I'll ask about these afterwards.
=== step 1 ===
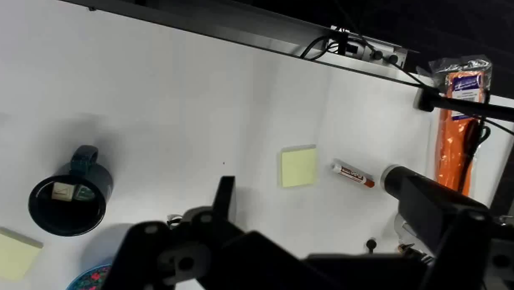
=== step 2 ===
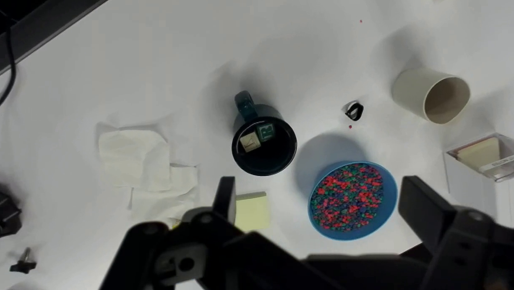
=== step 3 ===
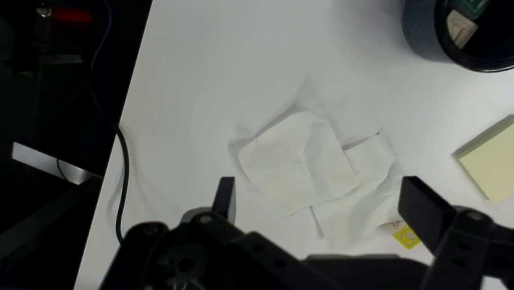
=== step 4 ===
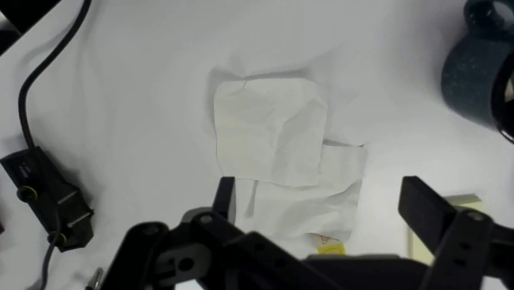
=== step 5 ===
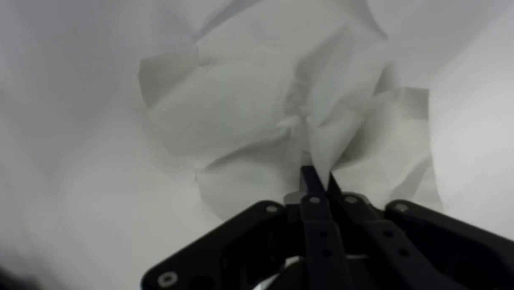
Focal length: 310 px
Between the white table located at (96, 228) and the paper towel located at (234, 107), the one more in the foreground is the paper towel.
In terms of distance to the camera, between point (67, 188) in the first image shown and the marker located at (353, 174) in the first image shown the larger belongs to the marker located at (353, 174) in the first image shown.
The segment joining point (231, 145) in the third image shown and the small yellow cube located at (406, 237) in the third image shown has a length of 24.9 centimeters.
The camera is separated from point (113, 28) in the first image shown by 51.0 centimeters.
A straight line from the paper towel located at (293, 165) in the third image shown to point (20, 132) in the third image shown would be 136.2 centimeters long.
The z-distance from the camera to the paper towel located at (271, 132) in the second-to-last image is 33.6 centimeters.
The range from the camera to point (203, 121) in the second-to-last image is 34.5 centimeters.
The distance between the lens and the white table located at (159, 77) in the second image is 52.1 centimeters.
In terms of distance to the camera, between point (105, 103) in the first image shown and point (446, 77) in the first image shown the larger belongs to point (446, 77) in the first image shown.
